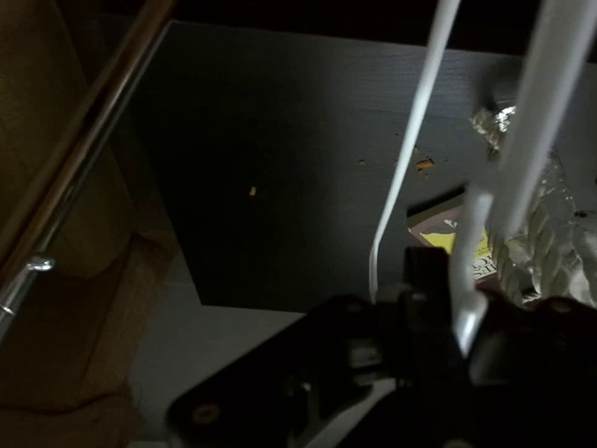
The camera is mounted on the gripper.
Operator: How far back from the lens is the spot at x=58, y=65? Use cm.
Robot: 62.6 cm
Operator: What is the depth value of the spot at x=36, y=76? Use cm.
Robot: 59.4 cm
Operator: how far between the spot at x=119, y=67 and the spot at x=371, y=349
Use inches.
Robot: 13.4 in
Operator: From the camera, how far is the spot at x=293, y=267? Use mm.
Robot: 705 mm
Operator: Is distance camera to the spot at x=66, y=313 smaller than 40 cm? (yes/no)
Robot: no
